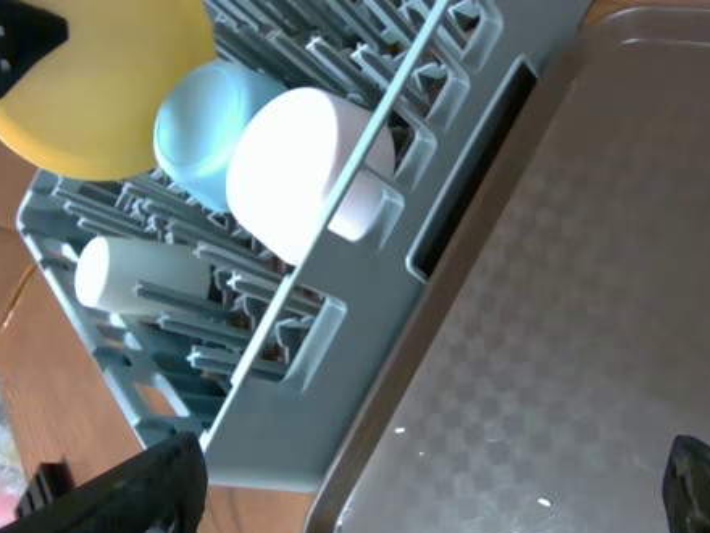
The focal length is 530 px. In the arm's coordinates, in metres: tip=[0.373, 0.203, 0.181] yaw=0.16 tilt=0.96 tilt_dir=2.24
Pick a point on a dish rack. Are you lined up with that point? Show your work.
Dish rack: at (247, 370)
Where the gripper would land, going straight down: (657, 487)
Gap right in the image ≈ -0.175 m
Gap up in the image ≈ 0.056 m
Image right, in the arm's axes = (cos(yaw), sin(yaw)) = (cos(0.16), sin(0.16)) = (0.987, 0.159)
Image up, in the arm's axes = (-sin(yaw), cos(yaw)) = (-0.159, 0.987)
Move = gap right × image right + gap up × image up = -0.175 × (0.987, 0.159) + 0.056 × (-0.159, 0.987) = (-0.182, 0.027) m
Goal = tip + move = (0.373, 0.203) + (-0.182, 0.027) = (0.191, 0.230) m
Length of the move = √((-0.182)² + 0.027²) = 0.184 m
Lined up (within 0.02 m)? 0.184 ≥ 0.02, so no
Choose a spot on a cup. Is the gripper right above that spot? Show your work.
Cup: at (118, 260)
Where the gripper would land, going straight down: (657, 487)
Gap right in the image ≈ -0.349 m
Gap up in the image ≈ 0.160 m
Image right, in the arm's axes = (cos(yaw), sin(yaw)) = (cos(0.16), sin(0.16)) = (0.987, 0.159)
Image up, in the arm's axes = (-sin(yaw), cos(yaw)) = (-0.159, 0.987)
Move = gap right × image right + gap up × image up = -0.349 × (0.987, 0.159) + 0.160 × (-0.159, 0.987) = (-0.370, 0.102) m
Goal = tip + move = (0.373, 0.203) + (-0.370, 0.102) = (0.003, 0.305) m
Length of the move = √((-0.370)² + 0.102²) = 0.384 m
Lined up (within 0.02 m)? 0.384 ≥ 0.02, so no
